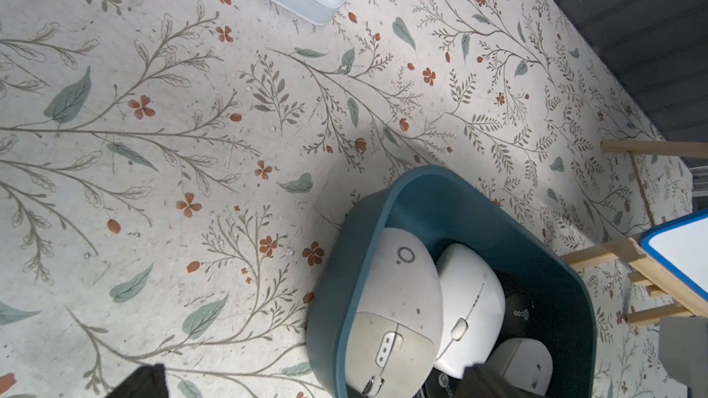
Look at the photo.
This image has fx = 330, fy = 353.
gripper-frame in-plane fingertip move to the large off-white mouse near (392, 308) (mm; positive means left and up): [-48, -50]
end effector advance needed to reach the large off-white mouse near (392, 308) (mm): 77
